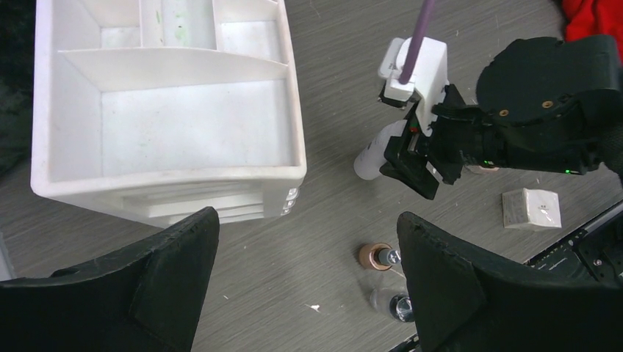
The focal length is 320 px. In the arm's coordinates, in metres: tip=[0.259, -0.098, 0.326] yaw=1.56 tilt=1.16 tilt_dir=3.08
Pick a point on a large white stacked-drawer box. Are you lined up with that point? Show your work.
Large white stacked-drawer box: pixel (167, 135)
Where the gripper would land, going straight down: (282, 253)
Error right in the picture ~ -0.104 m
Error up in the picture ~ 0.082 m
Picture right, in the arm's axes = (cos(yaw), sin(yaw)) = (cos(1.56), sin(1.56)) = (0.011, 1.000)
Picture up, in the arm's axes = (-sin(yaw), cos(yaw)) = (-1.000, 0.011)
Move = error right * picture right + error up * picture up = -0.104 * (0.011, 1.000) + 0.082 * (-1.000, 0.011) = (-0.083, -0.103) m
Goal = tip + move = (0.259, -0.098) + (-0.083, -0.103) = (0.176, -0.201) m
Distance to move = sqrt((-0.083)**2 + (-0.103)**2) = 0.132 m
Lined up (within 0.02 m)? 0.132 >= 0.02, so no
